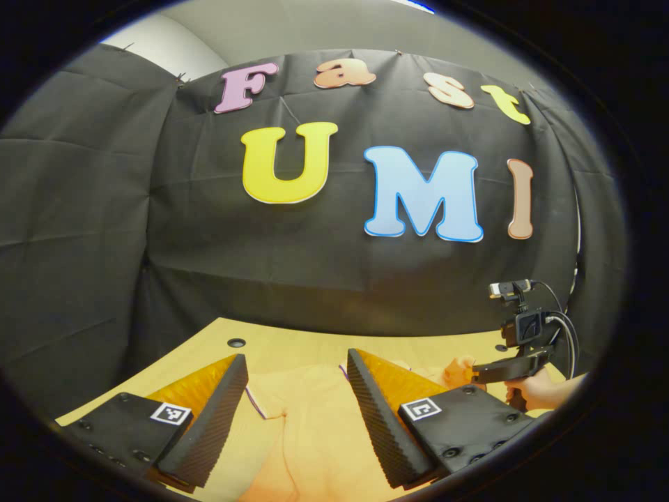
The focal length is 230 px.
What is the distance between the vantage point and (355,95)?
2.309 feet

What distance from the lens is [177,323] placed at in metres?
0.773

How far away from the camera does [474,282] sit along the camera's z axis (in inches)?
26.70

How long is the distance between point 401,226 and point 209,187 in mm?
737

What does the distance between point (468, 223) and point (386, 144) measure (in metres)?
0.408

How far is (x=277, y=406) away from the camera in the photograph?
1.121 feet

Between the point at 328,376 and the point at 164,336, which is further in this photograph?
the point at 164,336

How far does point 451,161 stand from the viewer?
0.650m

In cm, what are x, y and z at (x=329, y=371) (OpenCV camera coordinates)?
(0.1, 34.9, 49.8)

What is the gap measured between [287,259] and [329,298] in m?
0.203

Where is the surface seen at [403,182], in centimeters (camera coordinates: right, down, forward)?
(23.2, -25.2, 67.8)

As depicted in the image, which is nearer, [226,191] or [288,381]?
[288,381]

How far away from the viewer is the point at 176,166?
2.549 feet

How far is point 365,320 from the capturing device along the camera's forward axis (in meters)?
0.707

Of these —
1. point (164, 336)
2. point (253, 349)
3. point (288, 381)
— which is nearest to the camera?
point (288, 381)

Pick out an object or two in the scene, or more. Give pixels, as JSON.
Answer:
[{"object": "orange sleeve", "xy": [454, 369]}, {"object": "shirt", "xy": [309, 431]}]

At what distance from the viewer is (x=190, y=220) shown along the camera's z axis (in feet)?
2.493

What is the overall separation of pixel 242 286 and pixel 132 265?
1.921 feet
